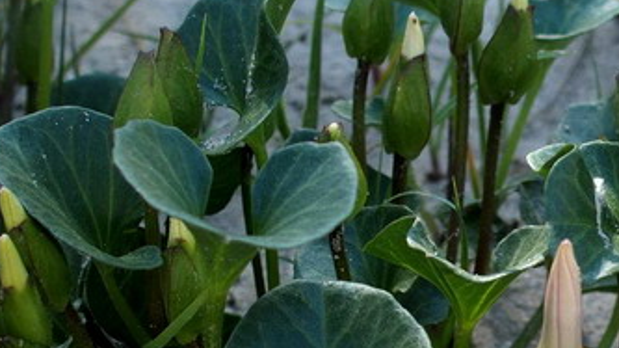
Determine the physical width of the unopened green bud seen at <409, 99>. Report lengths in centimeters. 0.6
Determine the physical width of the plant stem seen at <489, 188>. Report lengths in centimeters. 0.2
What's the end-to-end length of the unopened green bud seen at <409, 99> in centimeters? 2.1
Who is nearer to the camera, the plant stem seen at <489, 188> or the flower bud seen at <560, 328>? flower bud
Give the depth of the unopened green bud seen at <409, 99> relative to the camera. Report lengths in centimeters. 34.2
